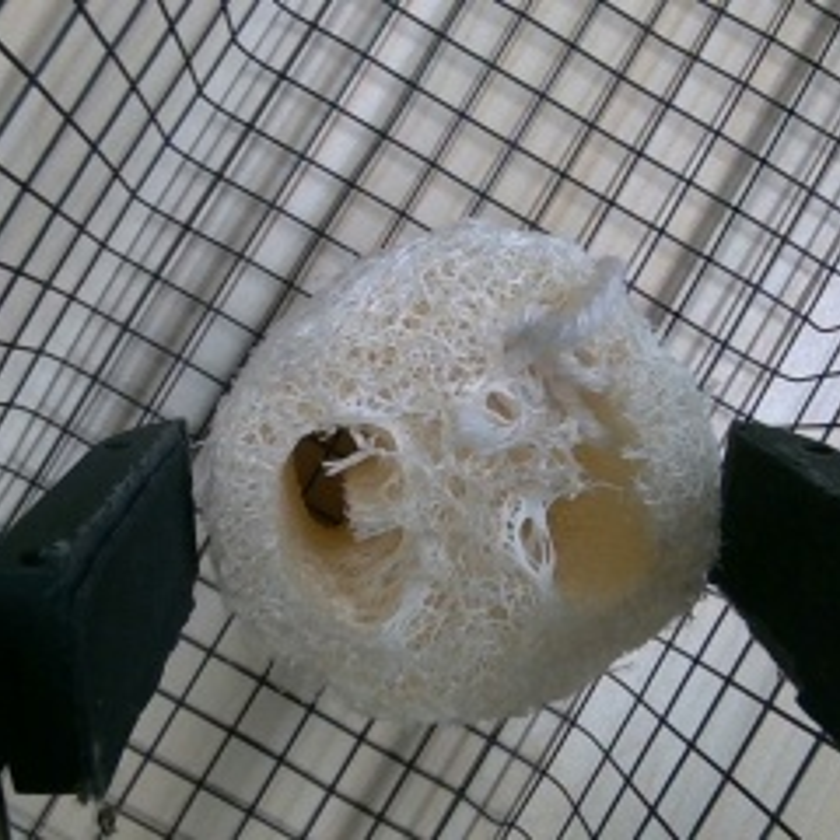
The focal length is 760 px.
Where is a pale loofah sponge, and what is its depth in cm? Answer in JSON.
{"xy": [456, 470], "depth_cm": 8.5}
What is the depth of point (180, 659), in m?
0.165
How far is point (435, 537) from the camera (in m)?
0.087
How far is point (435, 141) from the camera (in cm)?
16.9
